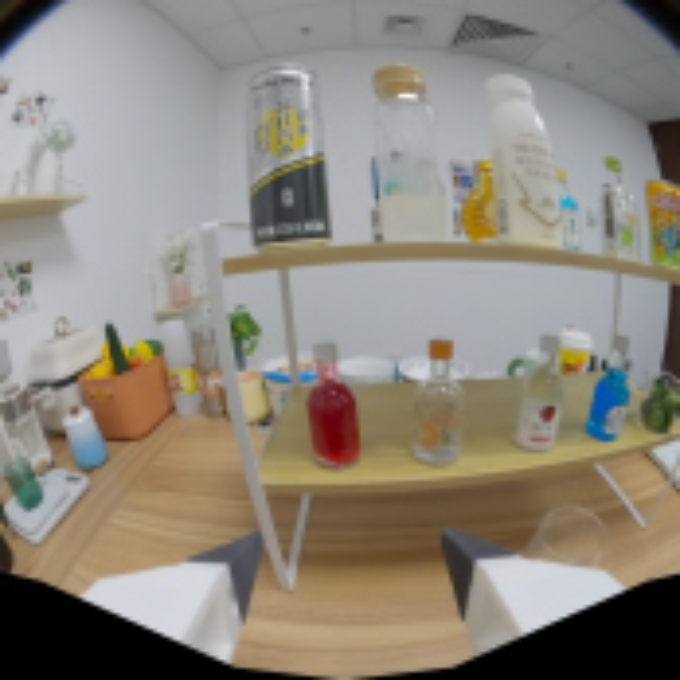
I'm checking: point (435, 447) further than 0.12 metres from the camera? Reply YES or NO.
YES
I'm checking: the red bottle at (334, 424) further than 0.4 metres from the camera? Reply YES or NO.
NO
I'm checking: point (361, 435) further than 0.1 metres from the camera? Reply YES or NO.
YES
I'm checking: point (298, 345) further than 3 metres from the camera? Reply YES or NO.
NO
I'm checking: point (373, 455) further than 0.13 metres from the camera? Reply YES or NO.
YES
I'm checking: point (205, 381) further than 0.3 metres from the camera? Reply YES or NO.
YES
